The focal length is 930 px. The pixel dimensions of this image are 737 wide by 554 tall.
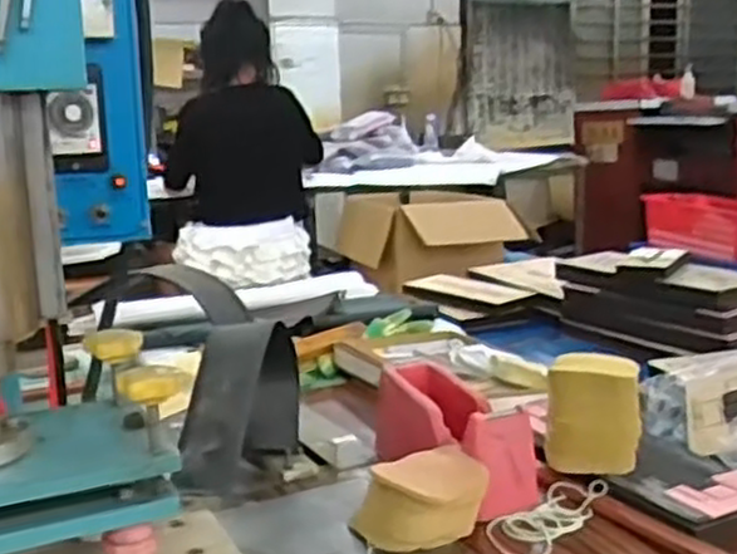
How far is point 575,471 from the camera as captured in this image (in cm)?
84.7

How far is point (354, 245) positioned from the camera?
297.8 cm

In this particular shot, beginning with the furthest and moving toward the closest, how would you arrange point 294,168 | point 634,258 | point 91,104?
point 294,168, point 634,258, point 91,104

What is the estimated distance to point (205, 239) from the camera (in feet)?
8.62

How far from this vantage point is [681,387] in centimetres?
97.5

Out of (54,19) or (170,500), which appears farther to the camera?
(170,500)

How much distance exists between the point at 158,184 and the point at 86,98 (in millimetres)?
2004

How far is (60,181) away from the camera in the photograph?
74.8 centimetres

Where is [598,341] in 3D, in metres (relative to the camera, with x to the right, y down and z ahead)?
(0.331, 0.093, 1.334)

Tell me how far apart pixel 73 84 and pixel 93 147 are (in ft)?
0.95

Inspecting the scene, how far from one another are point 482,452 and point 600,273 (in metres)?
0.56

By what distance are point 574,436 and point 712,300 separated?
40.2 cm

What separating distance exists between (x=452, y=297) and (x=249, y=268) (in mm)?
1245

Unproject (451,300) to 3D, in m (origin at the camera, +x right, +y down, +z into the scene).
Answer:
(0.132, 0.038, 1.474)

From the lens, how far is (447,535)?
753 mm

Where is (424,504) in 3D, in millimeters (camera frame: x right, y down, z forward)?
(45, 180, 728)

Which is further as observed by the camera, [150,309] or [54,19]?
[150,309]

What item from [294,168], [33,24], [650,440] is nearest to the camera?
[33,24]

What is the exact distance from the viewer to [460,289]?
4.904ft

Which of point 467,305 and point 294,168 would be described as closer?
point 467,305

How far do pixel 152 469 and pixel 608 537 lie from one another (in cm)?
40.8

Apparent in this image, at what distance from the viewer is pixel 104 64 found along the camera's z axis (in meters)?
0.75

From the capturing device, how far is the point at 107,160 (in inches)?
29.98
